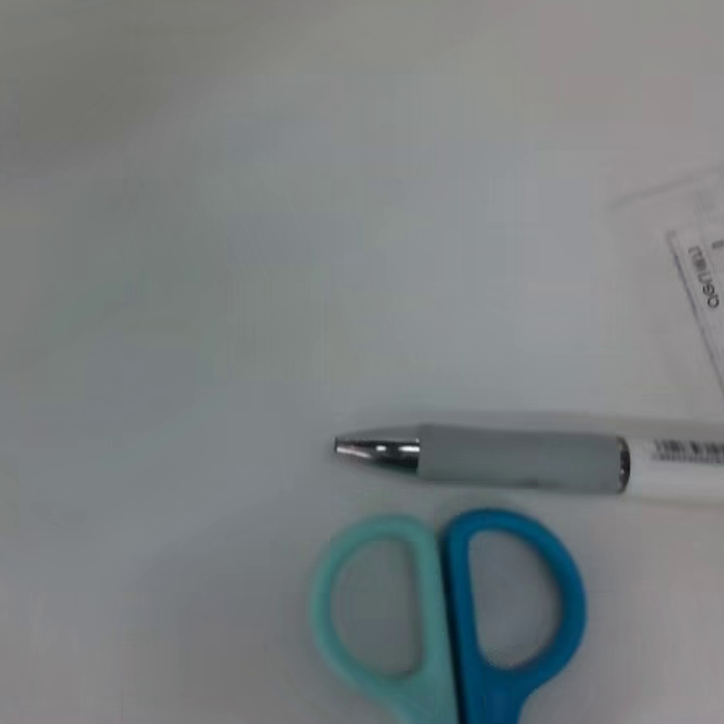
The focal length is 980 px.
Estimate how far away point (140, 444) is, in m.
0.200
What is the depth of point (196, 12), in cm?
22.0
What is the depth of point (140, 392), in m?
0.202
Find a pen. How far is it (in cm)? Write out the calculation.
Location: (656, 468)
Edge pixels: (539, 488), (542, 433)
Apparent size = √((542 - 539)² + (488 - 433)²) = 55 px
Physical size ≈ 1.1 cm
Distance = focal length · physical size / apparent size = 980 · 1.1 / 55 = 19.6 cm
